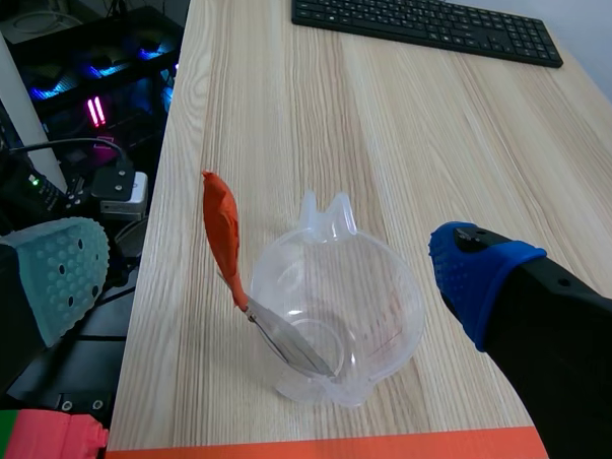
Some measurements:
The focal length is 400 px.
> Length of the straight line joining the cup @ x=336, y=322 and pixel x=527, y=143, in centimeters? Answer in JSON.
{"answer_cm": 34.1}
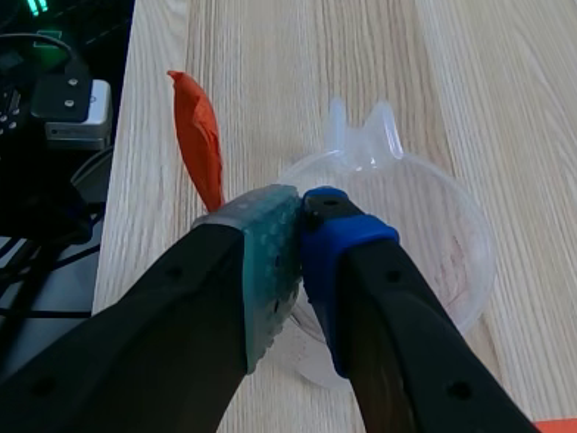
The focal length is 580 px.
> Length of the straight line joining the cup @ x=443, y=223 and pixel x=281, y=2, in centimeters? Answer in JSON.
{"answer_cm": 24.3}
